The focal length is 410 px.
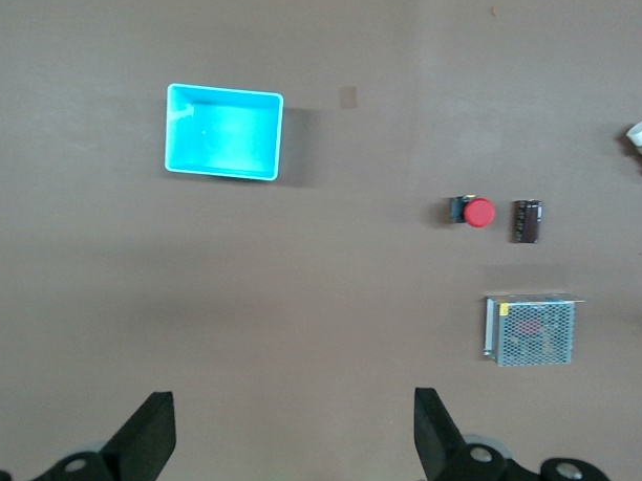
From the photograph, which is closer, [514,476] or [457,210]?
[514,476]

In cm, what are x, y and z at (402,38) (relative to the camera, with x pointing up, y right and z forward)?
(28.1, 11.3, 56.3)

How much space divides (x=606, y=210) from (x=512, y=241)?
14.7cm

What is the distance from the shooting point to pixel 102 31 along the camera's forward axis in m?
0.561

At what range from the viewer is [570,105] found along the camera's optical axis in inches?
22.73

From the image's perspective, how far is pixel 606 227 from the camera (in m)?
0.605

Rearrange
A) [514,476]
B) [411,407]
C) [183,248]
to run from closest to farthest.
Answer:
[514,476], [183,248], [411,407]

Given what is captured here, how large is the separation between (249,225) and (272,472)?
1.352 feet

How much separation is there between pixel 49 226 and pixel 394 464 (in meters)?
0.660

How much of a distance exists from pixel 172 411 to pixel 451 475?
10.7cm

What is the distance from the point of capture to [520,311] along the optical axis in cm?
59.0

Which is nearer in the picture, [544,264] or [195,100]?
[195,100]

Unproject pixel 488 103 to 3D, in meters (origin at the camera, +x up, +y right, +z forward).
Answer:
(0.196, 0.238, 0.577)

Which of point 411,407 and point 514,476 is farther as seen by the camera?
point 411,407

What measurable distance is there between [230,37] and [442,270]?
0.453 meters

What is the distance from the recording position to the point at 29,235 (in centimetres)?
60.3

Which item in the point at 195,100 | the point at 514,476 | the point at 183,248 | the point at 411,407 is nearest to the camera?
the point at 514,476

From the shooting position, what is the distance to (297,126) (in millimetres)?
581

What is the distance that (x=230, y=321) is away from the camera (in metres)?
0.625

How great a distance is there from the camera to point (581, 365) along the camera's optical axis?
639mm

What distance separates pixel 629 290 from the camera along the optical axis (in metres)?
0.620

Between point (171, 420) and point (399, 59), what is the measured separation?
1.811 feet

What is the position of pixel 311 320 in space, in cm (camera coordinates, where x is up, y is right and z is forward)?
(-12.3, -1.5, 62.6)
